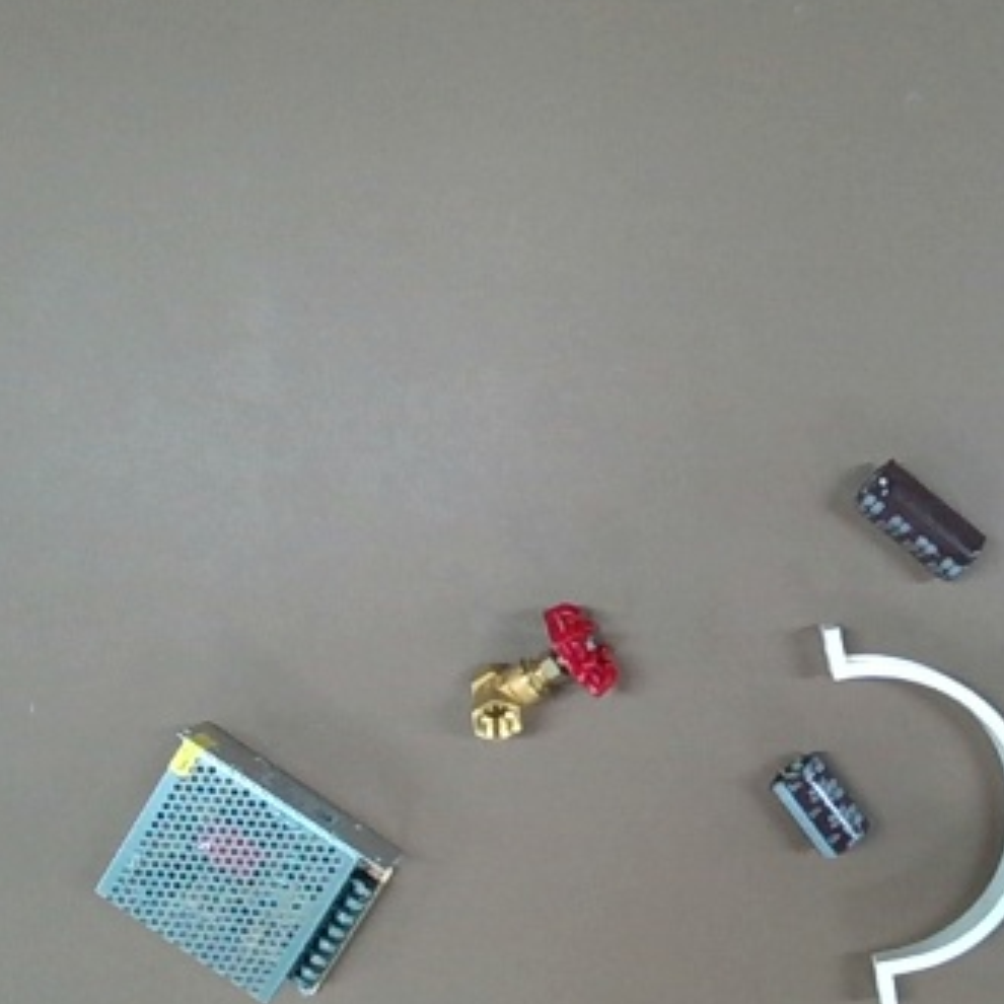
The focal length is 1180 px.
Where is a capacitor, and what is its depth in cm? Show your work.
Pixel: (822, 804)
Edge pixels: (790, 764), (851, 848)
Size in pixels = sqrt((851 - 790)^2 + (848 - 764)^2) = 104 px
Real size ≈ 5.2 cm
Distance from the camera = focal length * real size / size in pixels = 1180 * 5.2 / 104 = 59.0 cm
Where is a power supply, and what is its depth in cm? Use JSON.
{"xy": [247, 859], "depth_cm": 61.6}
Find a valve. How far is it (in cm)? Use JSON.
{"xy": [549, 670], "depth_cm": 59.3}
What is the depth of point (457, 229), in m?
0.604
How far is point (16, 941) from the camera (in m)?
0.665
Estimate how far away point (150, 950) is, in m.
0.658
